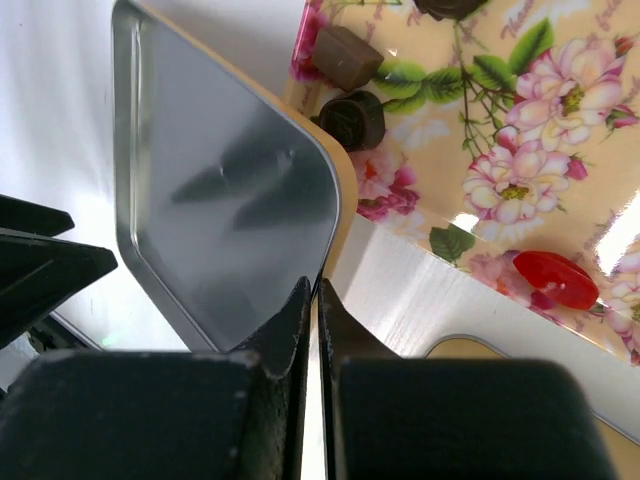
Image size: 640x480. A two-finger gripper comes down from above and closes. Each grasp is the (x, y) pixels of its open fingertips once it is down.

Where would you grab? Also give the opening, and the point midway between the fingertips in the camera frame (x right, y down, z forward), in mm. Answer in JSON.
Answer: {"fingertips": [[451, 321], [466, 365]], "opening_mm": 27, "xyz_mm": [70, 53, 200]}

